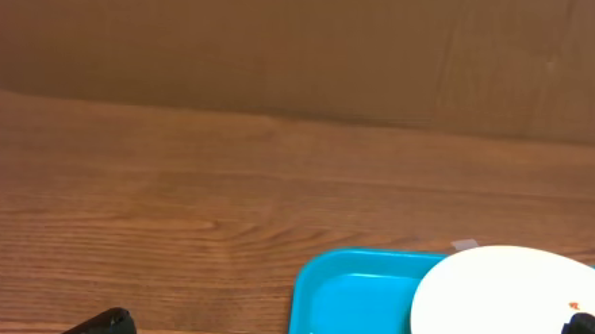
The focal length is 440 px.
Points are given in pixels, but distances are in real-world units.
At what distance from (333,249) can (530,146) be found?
0.380m

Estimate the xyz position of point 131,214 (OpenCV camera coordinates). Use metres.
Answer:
(-0.147, 0.043, 0.412)

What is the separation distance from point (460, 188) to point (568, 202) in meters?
0.127

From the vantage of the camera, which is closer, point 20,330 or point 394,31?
point 20,330

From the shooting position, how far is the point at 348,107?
61.8 cm

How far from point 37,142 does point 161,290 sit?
11.34 inches

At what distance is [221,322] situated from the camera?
0.309 m

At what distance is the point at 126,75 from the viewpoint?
635 millimetres

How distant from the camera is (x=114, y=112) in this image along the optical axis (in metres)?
0.600

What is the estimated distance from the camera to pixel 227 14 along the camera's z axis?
22.58 inches

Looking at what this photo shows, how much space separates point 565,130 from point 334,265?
1.521ft

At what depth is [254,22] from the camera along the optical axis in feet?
1.882

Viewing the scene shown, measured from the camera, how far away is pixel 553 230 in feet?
1.367

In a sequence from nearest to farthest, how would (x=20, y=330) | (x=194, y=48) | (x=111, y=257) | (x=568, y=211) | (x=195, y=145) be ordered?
1. (x=20, y=330)
2. (x=111, y=257)
3. (x=568, y=211)
4. (x=195, y=145)
5. (x=194, y=48)

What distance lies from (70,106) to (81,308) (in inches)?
14.60

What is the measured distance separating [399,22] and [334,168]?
20.9cm

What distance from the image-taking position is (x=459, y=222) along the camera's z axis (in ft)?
1.391

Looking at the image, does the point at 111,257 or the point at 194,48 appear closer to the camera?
the point at 111,257

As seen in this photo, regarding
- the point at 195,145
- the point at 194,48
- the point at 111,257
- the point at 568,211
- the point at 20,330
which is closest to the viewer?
the point at 20,330

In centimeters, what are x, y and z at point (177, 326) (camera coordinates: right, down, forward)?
(-8.0, 10.8, 30.5)

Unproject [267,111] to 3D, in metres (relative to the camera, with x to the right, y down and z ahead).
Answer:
(-0.041, -0.079, 0.637)

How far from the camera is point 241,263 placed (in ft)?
1.187

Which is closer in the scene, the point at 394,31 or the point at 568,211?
the point at 568,211
